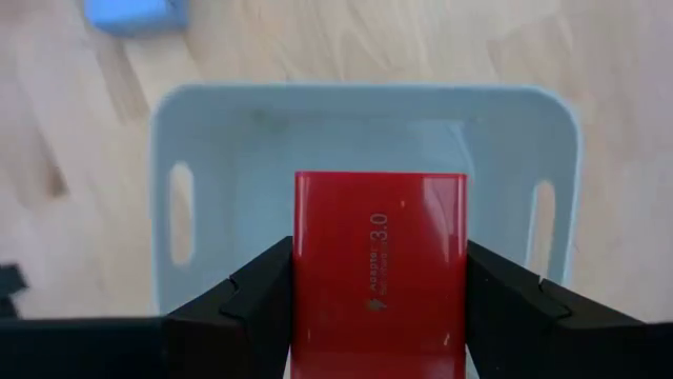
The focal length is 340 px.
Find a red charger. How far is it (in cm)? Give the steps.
Pixel: (380, 258)
Endpoints: (294, 275), (464, 277)
Size in the image = sqrt((464 - 294)^2 + (277 - 275)^2) = 170 px
Real size ≈ 4.2 cm
Depth = focal length * real size / size in the image = 340 * 4.2 / 170 = 8.4 cm
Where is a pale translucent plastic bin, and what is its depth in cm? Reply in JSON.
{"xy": [248, 133], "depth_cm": 24.8}
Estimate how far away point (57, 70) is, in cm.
26.5
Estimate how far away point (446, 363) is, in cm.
8.2
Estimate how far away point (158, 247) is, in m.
0.27
